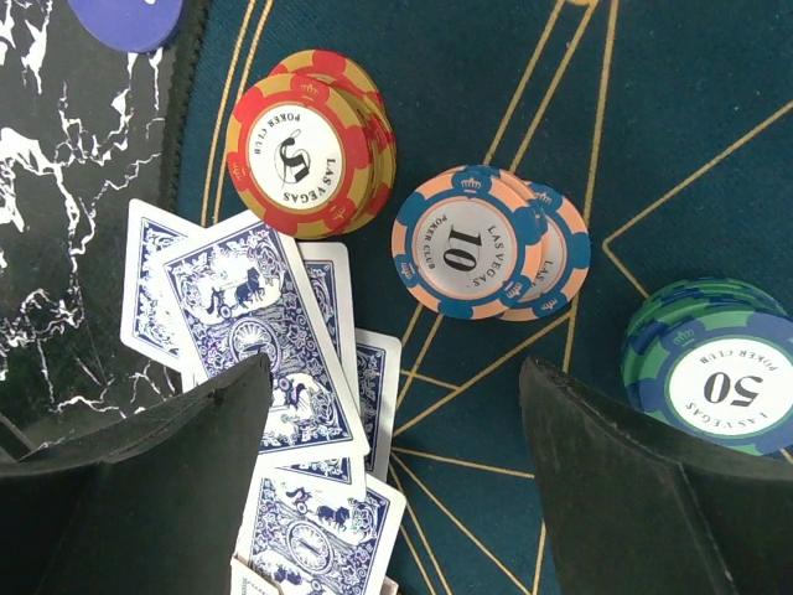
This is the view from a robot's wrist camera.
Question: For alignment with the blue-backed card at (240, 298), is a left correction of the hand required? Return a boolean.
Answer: True

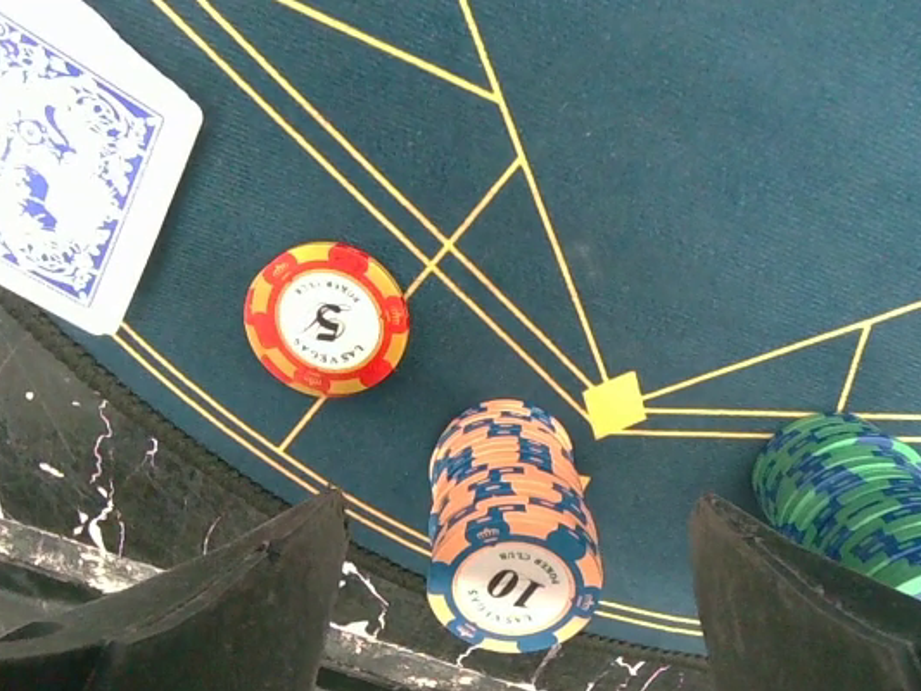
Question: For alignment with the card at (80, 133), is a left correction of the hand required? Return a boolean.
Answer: True

